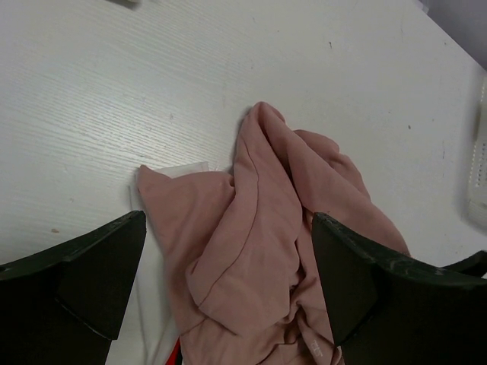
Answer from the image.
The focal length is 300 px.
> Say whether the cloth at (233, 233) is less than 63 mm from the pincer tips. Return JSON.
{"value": false}
